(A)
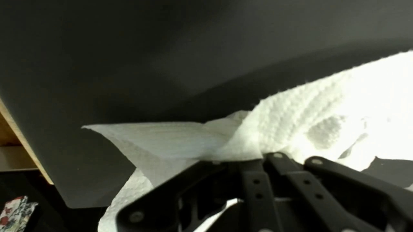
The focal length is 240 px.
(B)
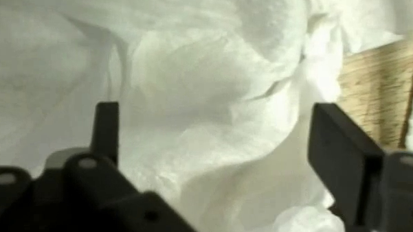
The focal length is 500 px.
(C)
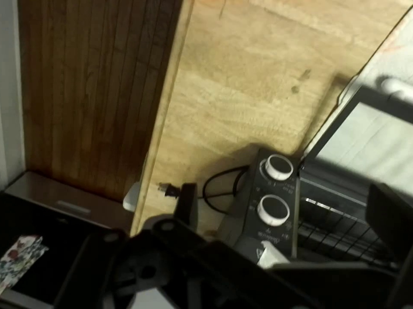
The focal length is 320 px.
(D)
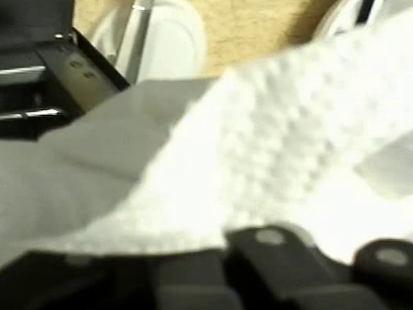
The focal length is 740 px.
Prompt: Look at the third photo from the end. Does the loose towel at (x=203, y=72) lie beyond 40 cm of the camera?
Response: No.

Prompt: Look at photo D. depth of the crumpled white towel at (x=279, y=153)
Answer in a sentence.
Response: The distance between the lens and the crumpled white towel at (x=279, y=153) is 14.1 cm.

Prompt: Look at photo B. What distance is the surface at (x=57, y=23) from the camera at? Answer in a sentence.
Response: The surface at (x=57, y=23) has a depth from the camera of 19.2 cm.

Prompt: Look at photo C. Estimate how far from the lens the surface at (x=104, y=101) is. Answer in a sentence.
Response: The z-distance from the camera to the surface at (x=104, y=101) is 168.5 cm.

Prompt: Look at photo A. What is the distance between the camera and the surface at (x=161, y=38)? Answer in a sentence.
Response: The z-distance from the camera to the surface at (x=161, y=38) is 12.3 cm.

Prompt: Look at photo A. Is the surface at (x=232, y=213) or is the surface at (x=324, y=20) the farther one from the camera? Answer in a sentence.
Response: Of the two, the surface at (x=232, y=213) and the surface at (x=324, y=20), the farther is the surface at (x=324, y=20).

